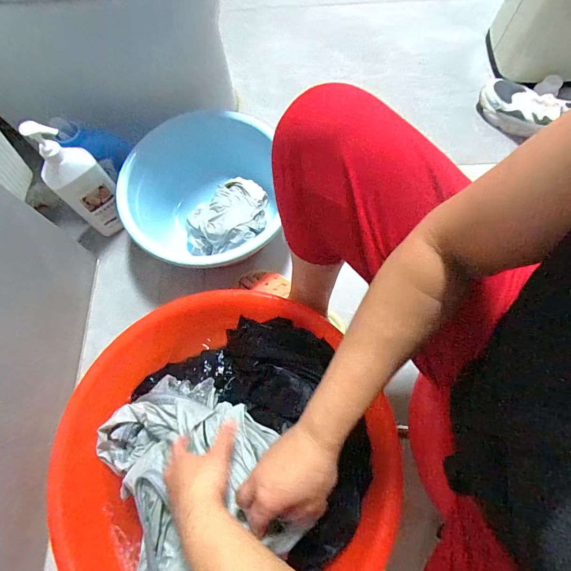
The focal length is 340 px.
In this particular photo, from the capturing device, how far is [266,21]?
1215mm

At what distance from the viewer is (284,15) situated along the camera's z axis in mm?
1177

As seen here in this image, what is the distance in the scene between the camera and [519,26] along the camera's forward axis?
920 millimetres

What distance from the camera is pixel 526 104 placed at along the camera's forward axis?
2.743 ft

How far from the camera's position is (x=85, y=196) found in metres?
0.69

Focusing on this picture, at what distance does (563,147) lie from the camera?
22.1cm

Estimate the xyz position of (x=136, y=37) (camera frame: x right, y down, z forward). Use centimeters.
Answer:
(-26.9, -44.9, 62.3)

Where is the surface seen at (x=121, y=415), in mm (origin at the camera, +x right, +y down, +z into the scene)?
(-269, 214, 566)

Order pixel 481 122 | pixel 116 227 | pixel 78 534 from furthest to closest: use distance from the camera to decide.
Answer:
pixel 481 122 → pixel 116 227 → pixel 78 534

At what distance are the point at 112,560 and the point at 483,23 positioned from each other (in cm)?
162.6

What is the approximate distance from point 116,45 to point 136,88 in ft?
0.39

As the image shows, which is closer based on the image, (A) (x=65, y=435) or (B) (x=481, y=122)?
(A) (x=65, y=435)

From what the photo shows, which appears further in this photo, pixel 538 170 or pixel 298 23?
pixel 298 23

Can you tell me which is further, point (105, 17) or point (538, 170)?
point (105, 17)

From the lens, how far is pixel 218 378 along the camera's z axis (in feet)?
2.05

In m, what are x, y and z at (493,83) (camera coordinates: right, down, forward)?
(0.537, -0.522, 0.892)

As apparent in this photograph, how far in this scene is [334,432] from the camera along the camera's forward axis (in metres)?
0.33

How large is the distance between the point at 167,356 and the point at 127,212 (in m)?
0.29

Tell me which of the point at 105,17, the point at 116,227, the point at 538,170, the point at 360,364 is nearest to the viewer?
the point at 538,170

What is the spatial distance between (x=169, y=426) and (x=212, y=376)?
11.9 centimetres

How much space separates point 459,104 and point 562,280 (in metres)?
0.88

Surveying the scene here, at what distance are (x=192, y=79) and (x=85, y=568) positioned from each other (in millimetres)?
925

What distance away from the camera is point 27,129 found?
56.3cm
